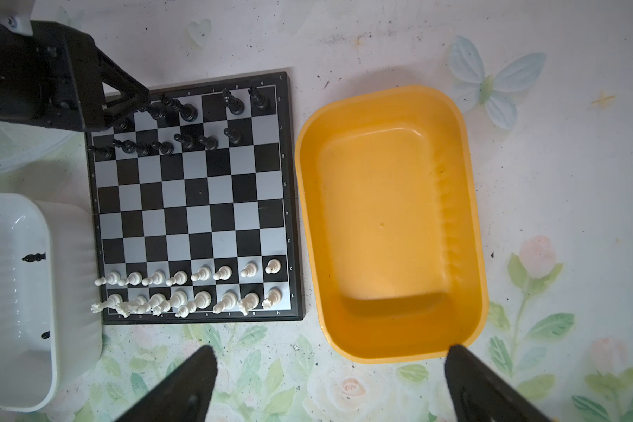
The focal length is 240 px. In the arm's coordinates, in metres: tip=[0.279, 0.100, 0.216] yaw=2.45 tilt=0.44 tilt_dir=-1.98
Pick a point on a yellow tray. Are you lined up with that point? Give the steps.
Yellow tray: at (387, 219)
Spot straight below the gripper: (349, 258)
Gap right in the image ≈ 0.045 m
Gap up in the image ≈ 0.045 m
Image right, in the arm's axes = (cos(yaw), sin(yaw)) = (cos(2.45), sin(2.45)) = (-0.770, 0.638)
Image up, in the arm's axes = (-sin(yaw), cos(yaw)) = (-0.638, -0.770)
Move = gap right × image right + gap up × image up = 0.045 × (-0.770, 0.638) + 0.045 × (-0.638, -0.770) = (-0.063, -0.006) m
New position = tip + move = (0.279, 0.100) + (-0.063, -0.006) = (0.216, 0.094) m
Length of the move = √((-0.063)² + (-0.006)²) = 0.063 m
Lined up (within 0.02 m)? 0.063 ≥ 0.02, so no
